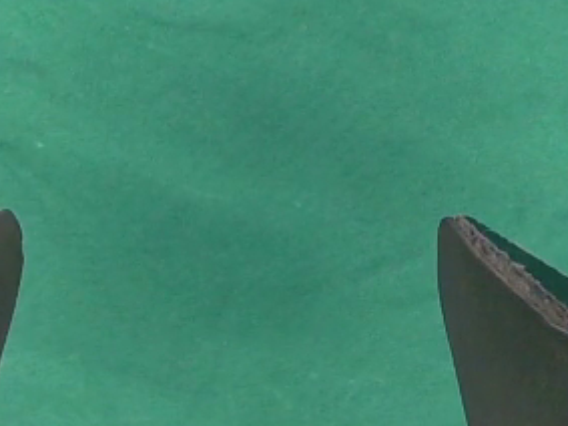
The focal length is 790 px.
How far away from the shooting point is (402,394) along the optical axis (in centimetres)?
30.6

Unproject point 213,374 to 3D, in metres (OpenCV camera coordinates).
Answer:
(-0.026, 0.059, 0.299)

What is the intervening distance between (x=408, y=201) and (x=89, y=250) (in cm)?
11.6

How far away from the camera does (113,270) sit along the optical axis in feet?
0.94

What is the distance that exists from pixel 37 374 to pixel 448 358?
0.15 meters

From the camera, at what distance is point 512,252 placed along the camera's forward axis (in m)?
0.12

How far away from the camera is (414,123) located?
28.1 cm

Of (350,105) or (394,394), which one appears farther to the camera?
(394,394)

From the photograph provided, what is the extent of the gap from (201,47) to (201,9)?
0.043 ft

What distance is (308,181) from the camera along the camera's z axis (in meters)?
0.28

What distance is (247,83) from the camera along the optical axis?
0.895 ft

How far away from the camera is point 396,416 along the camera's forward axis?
0.31m

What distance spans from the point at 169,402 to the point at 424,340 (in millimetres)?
98

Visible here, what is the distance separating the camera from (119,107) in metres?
0.27

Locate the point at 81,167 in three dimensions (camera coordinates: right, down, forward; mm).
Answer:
(-71, -16, 276)

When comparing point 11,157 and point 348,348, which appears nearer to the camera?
point 11,157

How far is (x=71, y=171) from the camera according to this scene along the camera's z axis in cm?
27.6

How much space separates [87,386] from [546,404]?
0.748 feet

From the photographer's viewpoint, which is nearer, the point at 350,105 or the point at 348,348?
the point at 350,105

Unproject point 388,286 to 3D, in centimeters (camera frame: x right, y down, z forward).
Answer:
(3.8, 2.6, 29.5)

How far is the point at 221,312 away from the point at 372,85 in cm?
9.8
